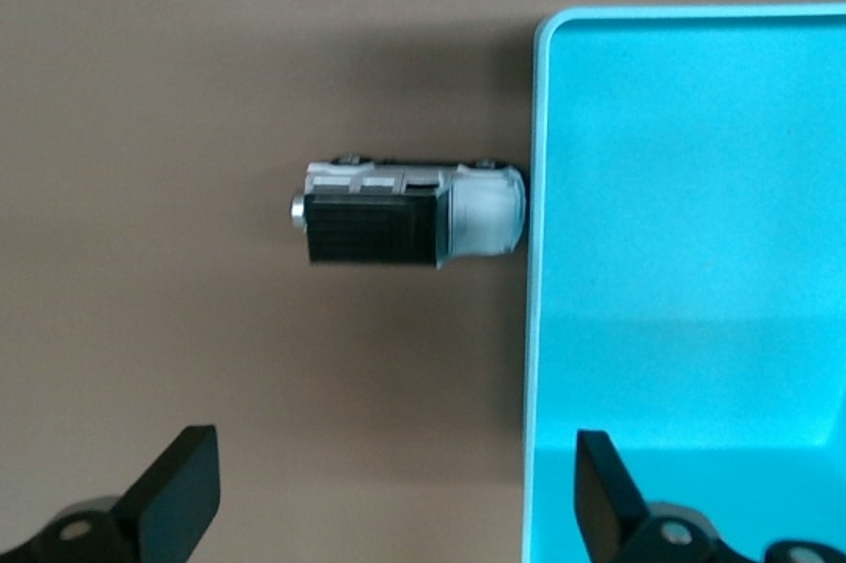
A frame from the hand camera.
<question>How far does the arm still need to advance before the fingertips are even with the turquoise bin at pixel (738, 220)? [centimetres]</question>
<answer>Roughly 21.1 cm.</answer>
<question>Teleop check: in the wrist view, should I jog up or down to line up with the turquoise bin, and how far? [centimetres]</question>
<answer>Up 3.7 cm.</answer>
<question>The turquoise bin, left of the hand or right of it?</question>
<answer>Right.</answer>
